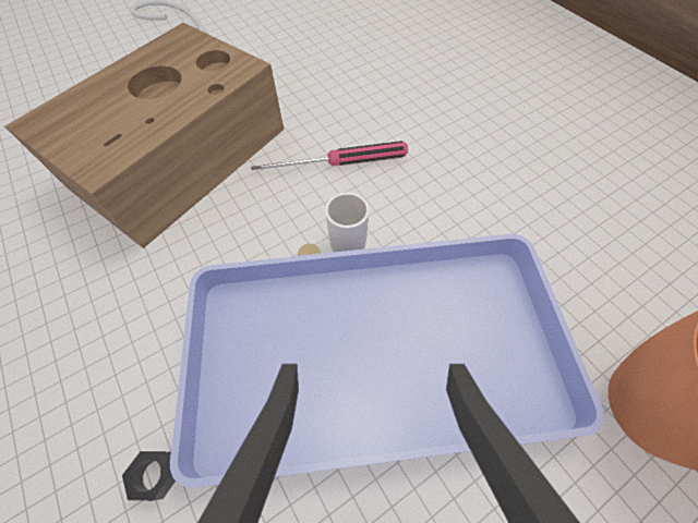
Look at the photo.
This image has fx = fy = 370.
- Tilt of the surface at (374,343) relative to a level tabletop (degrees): 0
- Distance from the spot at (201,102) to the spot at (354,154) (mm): 137
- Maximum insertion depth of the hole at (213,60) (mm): 12
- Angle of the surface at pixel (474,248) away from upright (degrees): 0
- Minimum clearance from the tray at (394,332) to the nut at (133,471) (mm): 6
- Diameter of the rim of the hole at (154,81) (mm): 45
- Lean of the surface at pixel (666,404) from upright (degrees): 3
